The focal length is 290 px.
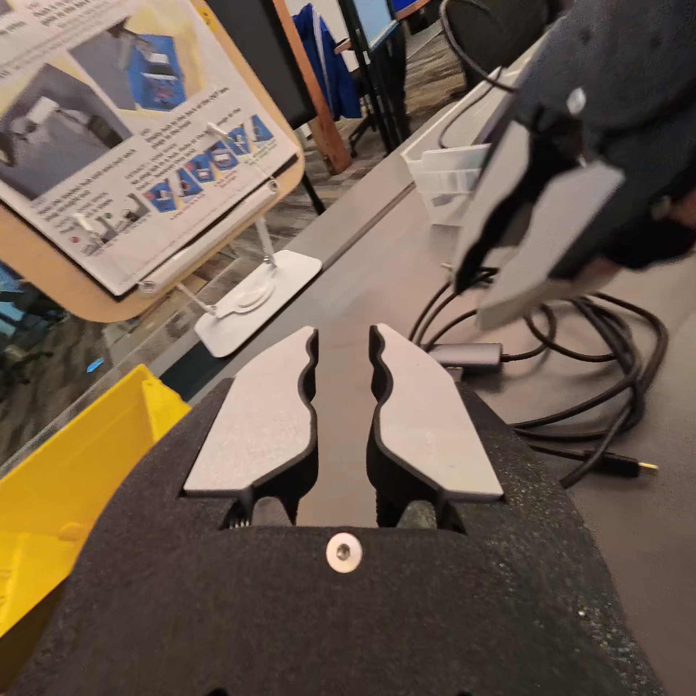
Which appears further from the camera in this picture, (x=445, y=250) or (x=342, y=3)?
(x=342, y=3)

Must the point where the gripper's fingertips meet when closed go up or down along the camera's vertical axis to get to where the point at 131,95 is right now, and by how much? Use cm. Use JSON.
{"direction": "up", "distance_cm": 25.7}

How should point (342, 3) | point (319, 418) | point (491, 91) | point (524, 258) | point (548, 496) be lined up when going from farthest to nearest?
1. point (342, 3)
2. point (491, 91)
3. point (319, 418)
4. point (524, 258)
5. point (548, 496)

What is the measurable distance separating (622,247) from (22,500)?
0.495 meters

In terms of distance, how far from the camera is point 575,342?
0.233m

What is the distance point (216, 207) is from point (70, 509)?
1.212 feet

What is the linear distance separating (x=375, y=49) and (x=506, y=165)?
34.74 inches

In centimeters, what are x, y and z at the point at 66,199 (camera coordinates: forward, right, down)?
(29.8, -28.7, -15.2)

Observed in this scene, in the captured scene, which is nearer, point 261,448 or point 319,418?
point 261,448

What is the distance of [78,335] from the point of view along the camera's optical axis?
3.495 meters

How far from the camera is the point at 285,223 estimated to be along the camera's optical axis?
2.748 meters

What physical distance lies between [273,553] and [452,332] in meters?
0.271

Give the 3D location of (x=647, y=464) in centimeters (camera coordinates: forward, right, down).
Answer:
(16.9, 17.3, 6.7)

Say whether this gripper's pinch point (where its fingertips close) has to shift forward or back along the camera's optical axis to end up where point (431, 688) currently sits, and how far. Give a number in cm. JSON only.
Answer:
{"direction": "back", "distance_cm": 10.7}

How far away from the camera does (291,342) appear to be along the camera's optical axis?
11.2 cm

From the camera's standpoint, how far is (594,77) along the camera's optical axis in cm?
10.7

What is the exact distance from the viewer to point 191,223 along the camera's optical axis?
0.342m

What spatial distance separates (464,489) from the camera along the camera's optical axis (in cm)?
6.3

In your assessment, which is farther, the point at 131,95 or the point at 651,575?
the point at 131,95

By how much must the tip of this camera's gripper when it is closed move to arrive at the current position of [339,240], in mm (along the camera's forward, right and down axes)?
(364, -14, -179)

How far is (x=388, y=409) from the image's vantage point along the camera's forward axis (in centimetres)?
8.3

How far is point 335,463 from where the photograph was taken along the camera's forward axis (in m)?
0.257

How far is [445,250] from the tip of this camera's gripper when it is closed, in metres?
0.284

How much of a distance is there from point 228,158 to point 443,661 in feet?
1.449

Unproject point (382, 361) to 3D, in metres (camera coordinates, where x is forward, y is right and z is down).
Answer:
(0.102, 0.012, 0.005)

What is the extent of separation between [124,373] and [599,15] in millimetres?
2867

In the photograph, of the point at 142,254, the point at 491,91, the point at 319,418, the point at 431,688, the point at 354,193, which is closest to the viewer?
the point at 431,688
